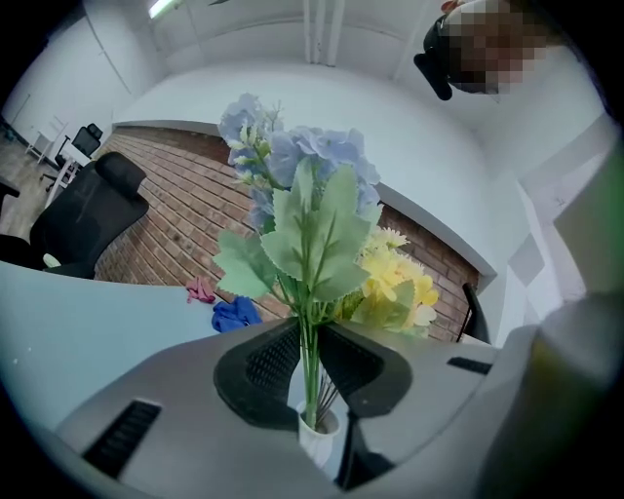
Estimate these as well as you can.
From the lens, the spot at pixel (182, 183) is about 620 millimetres away.
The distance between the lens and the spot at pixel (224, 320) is 316 millimetres.
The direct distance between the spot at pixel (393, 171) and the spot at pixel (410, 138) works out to 350 millimetres.
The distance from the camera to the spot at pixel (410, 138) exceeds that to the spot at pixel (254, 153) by 505 millimetres.
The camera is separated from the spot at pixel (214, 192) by 611 millimetres.
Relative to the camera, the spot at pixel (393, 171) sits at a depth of 522 millimetres.
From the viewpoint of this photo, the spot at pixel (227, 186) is 622 millimetres away.
